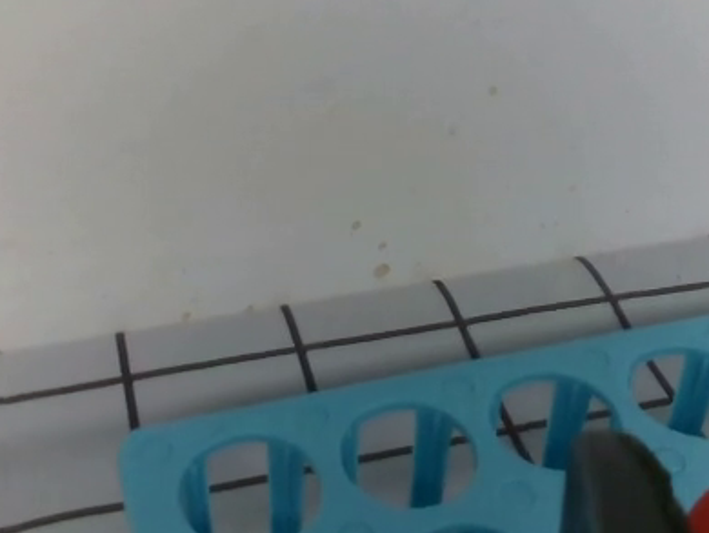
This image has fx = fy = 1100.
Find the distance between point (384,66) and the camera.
28.9 cm.
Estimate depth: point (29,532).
28.5 cm.
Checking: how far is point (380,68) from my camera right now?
28.9 cm.
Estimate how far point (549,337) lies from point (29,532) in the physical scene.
15.1 cm.
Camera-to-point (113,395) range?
31.4 cm.
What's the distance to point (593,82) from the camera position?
31.0 cm.
